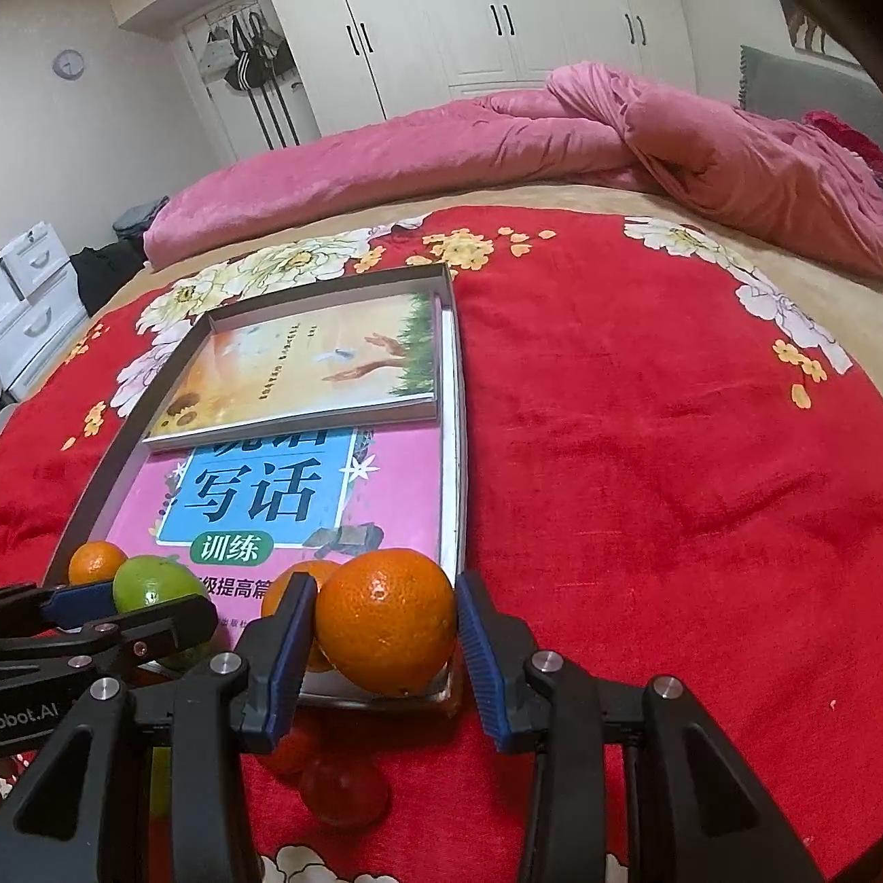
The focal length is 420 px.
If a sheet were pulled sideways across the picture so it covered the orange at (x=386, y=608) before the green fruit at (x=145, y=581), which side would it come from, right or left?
Right
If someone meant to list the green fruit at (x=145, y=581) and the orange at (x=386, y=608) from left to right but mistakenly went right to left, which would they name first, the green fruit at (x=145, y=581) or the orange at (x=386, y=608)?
The orange
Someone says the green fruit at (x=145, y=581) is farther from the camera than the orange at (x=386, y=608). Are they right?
Yes
